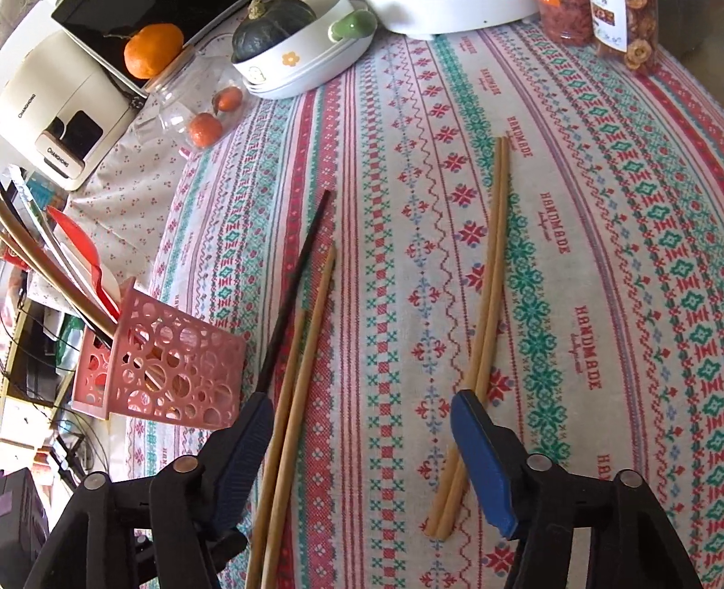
(1) What's the depth of the point at [610, 428] in this frame?
[A] 5.3 cm
[B] 11.3 cm
Solution: [B]
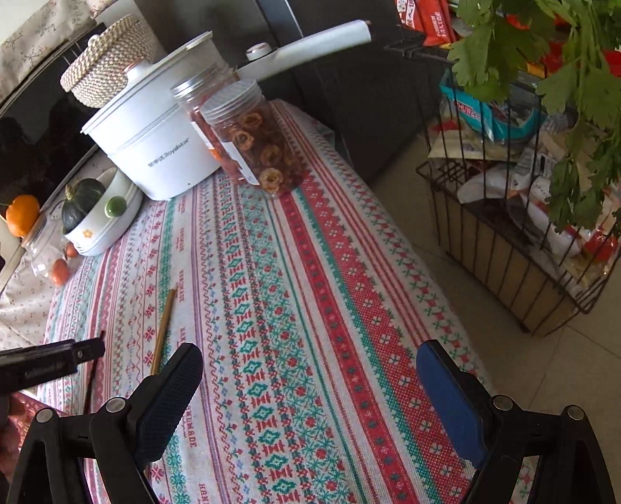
(2) What's the depth of the point at [220, 399] in this frame?
[A] 19.2 cm
[B] 38.9 cm
[C] 55.4 cm
[D] 27.3 cm
Solution: [A]
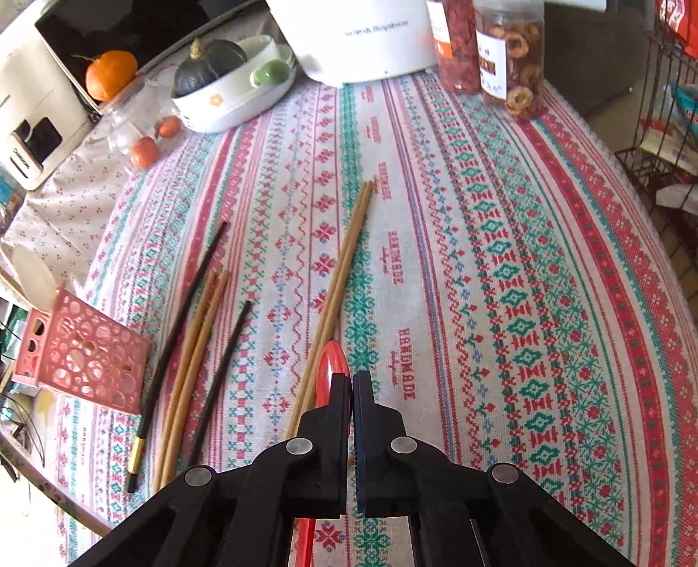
(3) What's the depth of the point at [325, 488] in this frame?
[A] 12.8 cm
[B] 6.7 cm
[C] 46.5 cm
[D] 24.4 cm
Solution: [B]
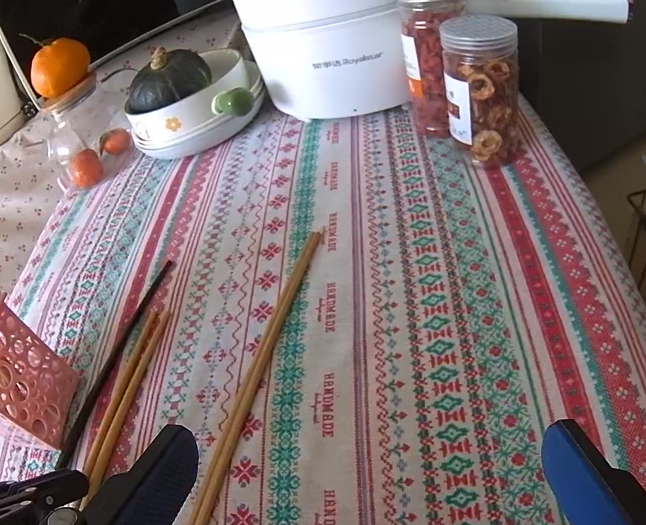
(4) What's the depth of the point at [476, 117] in this frame?
[A] 44.3 cm
[B] 22.4 cm
[C] 15.9 cm
[D] 31.5 cm
Solution: [D]
